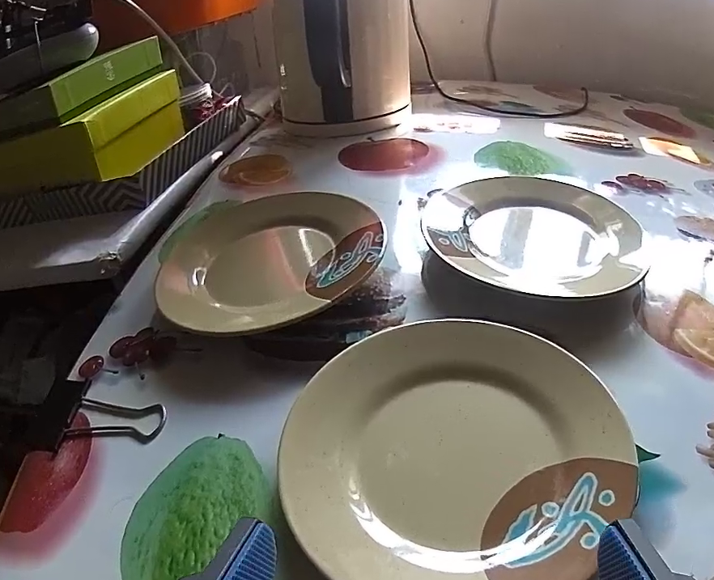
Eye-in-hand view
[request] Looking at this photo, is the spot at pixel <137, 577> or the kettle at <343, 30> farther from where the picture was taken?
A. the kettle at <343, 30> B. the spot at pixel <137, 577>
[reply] A
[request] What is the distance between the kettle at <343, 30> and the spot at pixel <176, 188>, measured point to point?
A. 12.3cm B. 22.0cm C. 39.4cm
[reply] B
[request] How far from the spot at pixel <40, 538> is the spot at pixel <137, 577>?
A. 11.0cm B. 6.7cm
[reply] B
